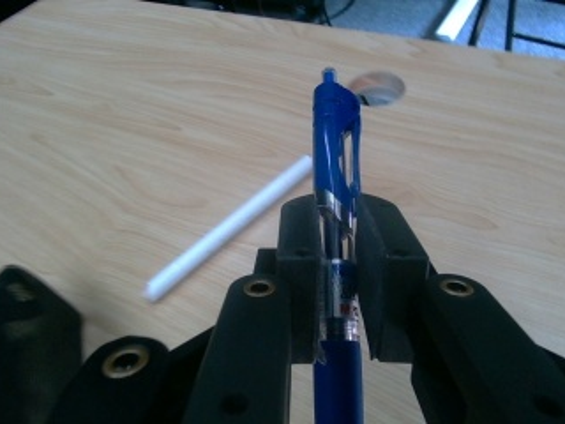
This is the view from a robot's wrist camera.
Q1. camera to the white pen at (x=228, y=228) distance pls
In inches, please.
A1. 10.0 inches

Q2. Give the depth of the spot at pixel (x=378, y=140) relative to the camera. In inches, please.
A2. 11.5 inches

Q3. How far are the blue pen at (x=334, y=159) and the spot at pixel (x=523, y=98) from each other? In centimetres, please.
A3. 26.4 centimetres

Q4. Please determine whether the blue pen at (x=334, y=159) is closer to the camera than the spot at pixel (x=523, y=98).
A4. Yes

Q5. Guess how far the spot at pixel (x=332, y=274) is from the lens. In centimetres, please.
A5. 9.1 centimetres

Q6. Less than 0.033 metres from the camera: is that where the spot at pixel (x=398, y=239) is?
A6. No

